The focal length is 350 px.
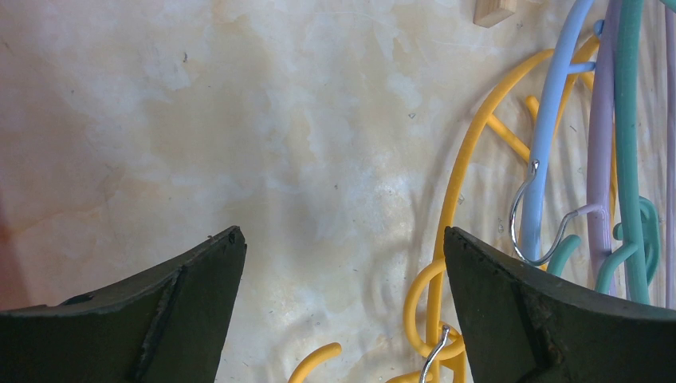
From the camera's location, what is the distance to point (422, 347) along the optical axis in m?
0.190

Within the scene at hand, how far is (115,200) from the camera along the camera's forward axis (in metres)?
0.167

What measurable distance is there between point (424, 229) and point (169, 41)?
17.5cm

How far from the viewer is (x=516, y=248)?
0.222 metres

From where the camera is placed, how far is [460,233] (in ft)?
0.437

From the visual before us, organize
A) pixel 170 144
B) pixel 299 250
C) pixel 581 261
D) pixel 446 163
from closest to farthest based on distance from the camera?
pixel 170 144 → pixel 299 250 → pixel 446 163 → pixel 581 261

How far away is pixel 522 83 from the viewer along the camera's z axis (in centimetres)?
22.9

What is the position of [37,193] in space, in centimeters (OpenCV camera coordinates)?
(-14.3, 0.1, 15.8)

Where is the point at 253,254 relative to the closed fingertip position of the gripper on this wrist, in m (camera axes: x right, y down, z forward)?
(-0.050, 0.015, 0.039)

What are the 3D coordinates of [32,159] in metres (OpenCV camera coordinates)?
(-0.144, -0.015, 0.157)

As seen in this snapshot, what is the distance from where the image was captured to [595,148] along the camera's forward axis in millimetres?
205

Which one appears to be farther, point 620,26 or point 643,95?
point 643,95

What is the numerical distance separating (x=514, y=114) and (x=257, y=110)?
0.548ft

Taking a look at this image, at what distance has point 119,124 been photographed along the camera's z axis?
0.544ft

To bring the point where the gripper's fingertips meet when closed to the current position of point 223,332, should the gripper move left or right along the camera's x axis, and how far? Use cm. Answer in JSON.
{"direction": "left", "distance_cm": 4.4}

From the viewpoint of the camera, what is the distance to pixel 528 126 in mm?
232

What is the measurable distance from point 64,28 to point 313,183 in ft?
0.452

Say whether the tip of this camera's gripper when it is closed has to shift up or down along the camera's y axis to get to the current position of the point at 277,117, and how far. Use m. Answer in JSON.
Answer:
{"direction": "up", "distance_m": 0.059}

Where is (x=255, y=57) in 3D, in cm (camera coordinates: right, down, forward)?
(-4.7, -7.1, 18.2)

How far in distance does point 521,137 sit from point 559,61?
0.169 ft

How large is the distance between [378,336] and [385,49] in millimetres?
173

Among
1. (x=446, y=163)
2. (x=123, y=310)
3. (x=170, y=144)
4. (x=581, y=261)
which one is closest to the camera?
(x=123, y=310)

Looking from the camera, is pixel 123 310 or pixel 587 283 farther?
pixel 587 283

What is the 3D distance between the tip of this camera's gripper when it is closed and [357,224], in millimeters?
55

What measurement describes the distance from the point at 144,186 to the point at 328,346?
4.92 inches

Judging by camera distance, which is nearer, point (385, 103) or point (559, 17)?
point (385, 103)

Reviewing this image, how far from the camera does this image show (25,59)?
0.505 ft
